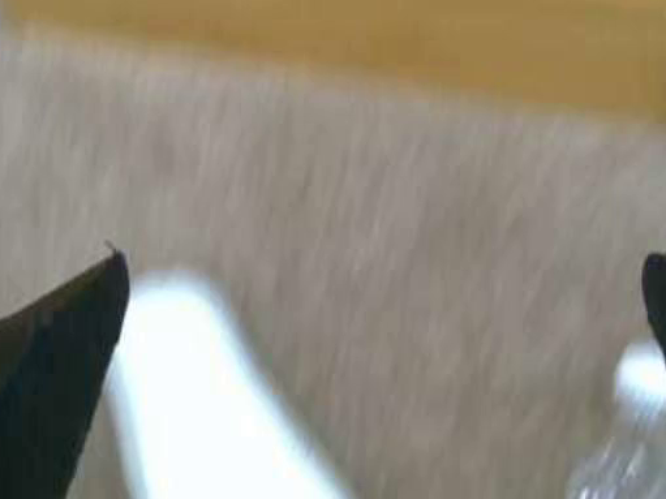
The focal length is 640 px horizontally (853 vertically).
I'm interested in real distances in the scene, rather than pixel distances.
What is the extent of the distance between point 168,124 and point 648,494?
1.384 feet

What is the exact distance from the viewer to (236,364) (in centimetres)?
38.3

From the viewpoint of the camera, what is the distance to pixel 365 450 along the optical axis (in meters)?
0.395

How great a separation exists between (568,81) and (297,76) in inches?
9.04

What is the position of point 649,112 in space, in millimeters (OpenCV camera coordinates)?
(254, -82, 508)

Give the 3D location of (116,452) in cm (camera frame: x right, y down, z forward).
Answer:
(-13.8, 9.8, 39.8)

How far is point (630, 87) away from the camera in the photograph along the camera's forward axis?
50.1cm

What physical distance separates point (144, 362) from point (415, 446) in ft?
0.565

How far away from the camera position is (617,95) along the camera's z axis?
1.667ft

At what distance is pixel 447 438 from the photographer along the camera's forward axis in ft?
1.304

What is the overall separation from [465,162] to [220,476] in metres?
0.285

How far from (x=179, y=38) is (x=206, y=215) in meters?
0.141

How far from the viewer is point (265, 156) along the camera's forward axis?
52.7 cm

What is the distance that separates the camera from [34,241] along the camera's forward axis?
1.591 feet

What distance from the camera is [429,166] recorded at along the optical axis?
0.515 meters

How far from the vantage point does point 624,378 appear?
16.28 inches

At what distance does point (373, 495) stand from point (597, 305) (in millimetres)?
193

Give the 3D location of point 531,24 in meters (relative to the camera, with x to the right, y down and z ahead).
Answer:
(0.153, -0.130, 0.493)
